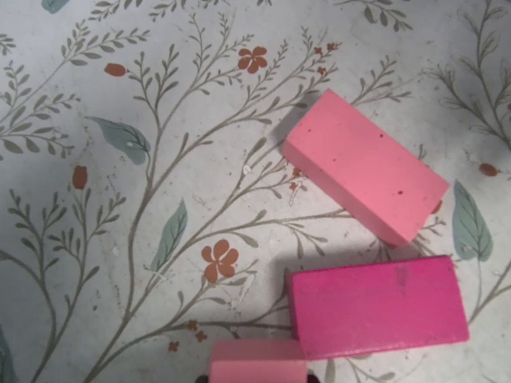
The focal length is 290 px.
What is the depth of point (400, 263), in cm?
10.5
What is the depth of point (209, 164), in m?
0.12
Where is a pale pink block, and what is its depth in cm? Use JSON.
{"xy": [365, 170], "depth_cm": 11.2}
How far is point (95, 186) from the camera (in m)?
0.12
